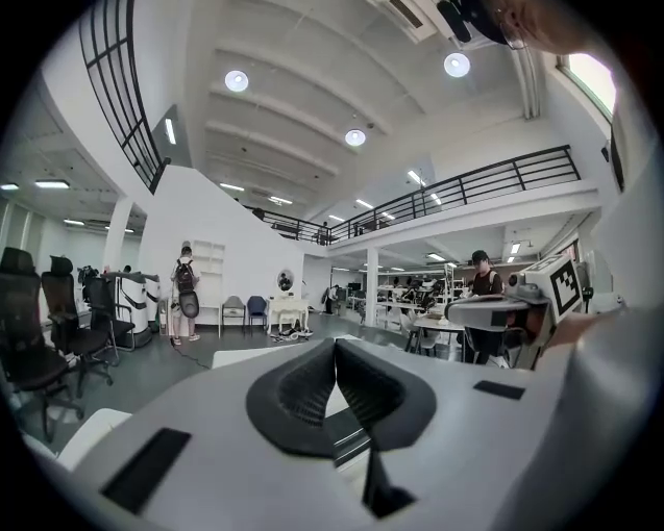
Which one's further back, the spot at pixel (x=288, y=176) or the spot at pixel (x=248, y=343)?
The spot at pixel (x=288, y=176).

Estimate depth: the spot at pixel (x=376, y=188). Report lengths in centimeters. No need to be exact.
449 centimeters.

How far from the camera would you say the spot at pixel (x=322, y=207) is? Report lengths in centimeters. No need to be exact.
574 centimeters.

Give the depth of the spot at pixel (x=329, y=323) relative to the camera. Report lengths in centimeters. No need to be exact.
434 centimeters.

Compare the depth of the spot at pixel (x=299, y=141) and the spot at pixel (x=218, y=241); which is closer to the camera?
The spot at pixel (x=218, y=241).

